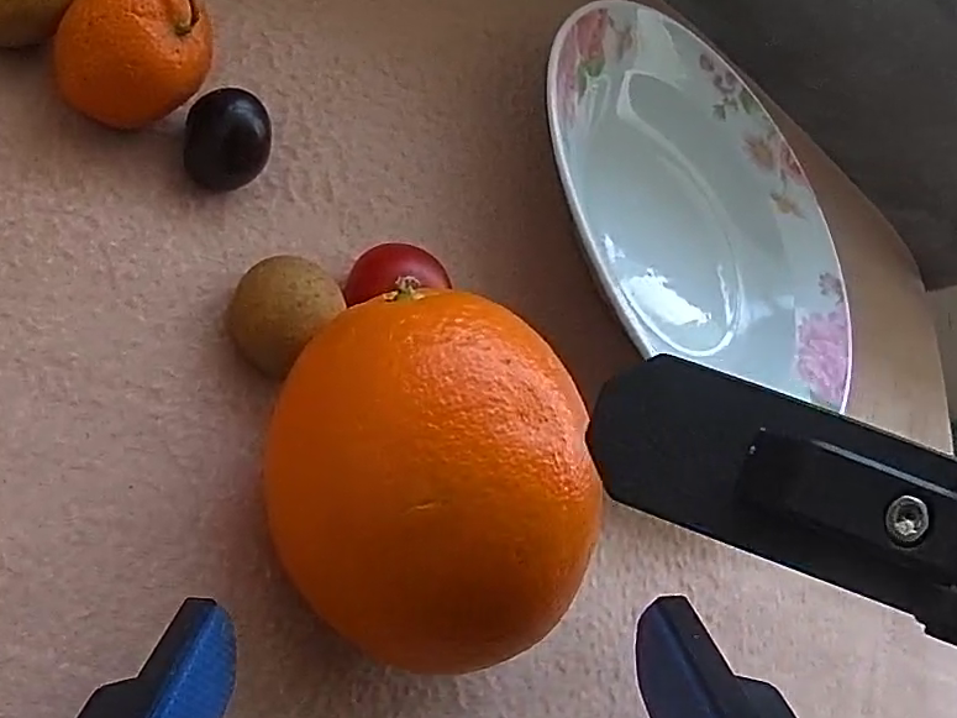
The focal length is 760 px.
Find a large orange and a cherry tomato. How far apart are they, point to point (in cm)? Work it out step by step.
Large orange: pixel (430, 486), depth ≈ 12.1 cm
Cherry tomato: pixel (382, 268), depth ≈ 17.5 cm
Gap across the image ≈ 4.7 cm
Depth gap = 17.5 − 12.1 = 5.4 cm
Straight-line distance = √(gap across the image² + depth gap²) = √(4.7² + 5.4²) = 7.2 cm
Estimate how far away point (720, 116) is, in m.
0.29
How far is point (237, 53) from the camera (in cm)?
18.0
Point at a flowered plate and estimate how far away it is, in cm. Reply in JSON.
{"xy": [698, 218], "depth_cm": 28.3}
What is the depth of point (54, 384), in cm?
13.8
